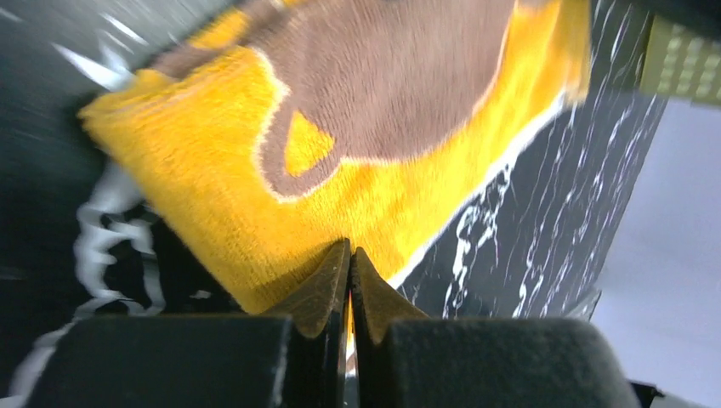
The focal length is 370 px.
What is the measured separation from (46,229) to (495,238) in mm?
255

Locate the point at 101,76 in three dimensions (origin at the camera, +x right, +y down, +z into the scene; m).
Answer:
(-0.057, -0.030, 0.082)

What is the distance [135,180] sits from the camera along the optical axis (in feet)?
0.300

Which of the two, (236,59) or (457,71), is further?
(457,71)

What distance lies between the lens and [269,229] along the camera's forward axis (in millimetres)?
114

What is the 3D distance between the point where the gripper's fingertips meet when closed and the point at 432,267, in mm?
87

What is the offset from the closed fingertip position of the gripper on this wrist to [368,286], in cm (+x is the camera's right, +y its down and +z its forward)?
(0.6, 0.2, -5.0)

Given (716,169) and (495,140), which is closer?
(495,140)

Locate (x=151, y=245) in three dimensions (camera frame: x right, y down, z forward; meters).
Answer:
(-0.057, 0.011, 0.102)

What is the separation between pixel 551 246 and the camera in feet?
1.247

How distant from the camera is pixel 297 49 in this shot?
0.342ft

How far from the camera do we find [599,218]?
499 millimetres

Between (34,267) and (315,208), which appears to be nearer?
(34,267)

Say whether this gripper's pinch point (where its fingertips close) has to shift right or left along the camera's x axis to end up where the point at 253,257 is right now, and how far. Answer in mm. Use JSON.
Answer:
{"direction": "left", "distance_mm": 29}

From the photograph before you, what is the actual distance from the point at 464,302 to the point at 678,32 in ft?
1.090

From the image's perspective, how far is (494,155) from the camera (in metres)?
0.209

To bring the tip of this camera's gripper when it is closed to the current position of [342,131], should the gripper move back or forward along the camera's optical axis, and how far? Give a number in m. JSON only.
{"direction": "back", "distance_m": 0.023}

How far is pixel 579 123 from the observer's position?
12.40 inches

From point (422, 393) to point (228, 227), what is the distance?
0.279ft

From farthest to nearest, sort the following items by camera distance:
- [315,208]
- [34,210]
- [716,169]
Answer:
[716,169], [315,208], [34,210]

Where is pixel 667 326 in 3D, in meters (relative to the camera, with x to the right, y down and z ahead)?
(0.537, 0.204, 0.621)

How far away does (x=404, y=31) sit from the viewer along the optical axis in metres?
0.132

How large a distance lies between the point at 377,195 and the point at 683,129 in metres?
0.665

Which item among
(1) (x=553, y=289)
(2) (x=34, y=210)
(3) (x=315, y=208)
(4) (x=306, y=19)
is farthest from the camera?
(1) (x=553, y=289)

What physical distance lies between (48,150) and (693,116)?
768mm

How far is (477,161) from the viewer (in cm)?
19.8

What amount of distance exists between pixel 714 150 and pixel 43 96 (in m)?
0.771
